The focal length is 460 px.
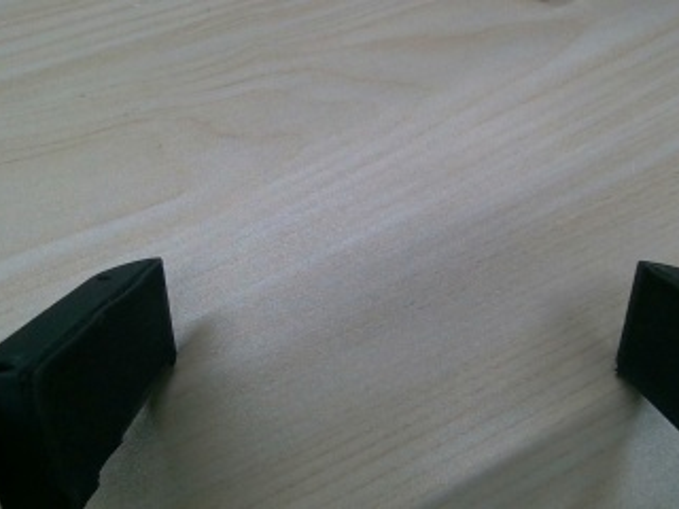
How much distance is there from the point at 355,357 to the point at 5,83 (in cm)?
12.9

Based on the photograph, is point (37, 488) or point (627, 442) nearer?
point (37, 488)

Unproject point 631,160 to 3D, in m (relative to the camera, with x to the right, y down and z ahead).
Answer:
(0.077, -0.025, 0.118)

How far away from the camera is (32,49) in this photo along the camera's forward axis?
0.465 feet

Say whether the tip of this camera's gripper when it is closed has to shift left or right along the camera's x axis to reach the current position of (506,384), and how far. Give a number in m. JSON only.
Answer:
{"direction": "right", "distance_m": 0.022}

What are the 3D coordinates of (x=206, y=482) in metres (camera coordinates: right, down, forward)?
(-0.026, 0.044, 0.090)

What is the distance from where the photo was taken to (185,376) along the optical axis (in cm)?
9.8

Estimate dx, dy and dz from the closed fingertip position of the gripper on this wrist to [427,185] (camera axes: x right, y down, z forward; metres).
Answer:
(0.009, -0.025, 0.003)

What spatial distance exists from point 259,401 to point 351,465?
22 mm

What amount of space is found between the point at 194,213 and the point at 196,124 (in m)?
0.028

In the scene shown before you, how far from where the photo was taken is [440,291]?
10.4 centimetres

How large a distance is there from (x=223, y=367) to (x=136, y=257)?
0.116ft

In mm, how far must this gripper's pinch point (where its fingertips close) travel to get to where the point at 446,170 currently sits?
33

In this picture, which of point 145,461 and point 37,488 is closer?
point 37,488

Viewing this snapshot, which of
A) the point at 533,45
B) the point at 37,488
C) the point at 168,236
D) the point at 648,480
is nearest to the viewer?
the point at 37,488

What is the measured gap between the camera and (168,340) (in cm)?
8.9

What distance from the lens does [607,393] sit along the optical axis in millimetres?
94

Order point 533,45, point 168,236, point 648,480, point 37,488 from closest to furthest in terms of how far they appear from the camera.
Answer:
point 37,488 → point 648,480 → point 168,236 → point 533,45

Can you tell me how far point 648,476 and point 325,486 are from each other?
63mm

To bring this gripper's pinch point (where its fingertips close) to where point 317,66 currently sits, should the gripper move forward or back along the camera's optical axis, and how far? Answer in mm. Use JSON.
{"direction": "forward", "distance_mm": 22}

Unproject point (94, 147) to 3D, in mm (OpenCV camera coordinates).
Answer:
(-66, -29, 125)

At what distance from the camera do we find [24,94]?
13.4 centimetres

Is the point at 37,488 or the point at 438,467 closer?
the point at 37,488

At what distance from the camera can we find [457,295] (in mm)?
104

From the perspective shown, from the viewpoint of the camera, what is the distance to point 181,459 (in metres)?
0.092

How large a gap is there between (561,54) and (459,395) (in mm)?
106

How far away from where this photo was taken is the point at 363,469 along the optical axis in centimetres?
9.0
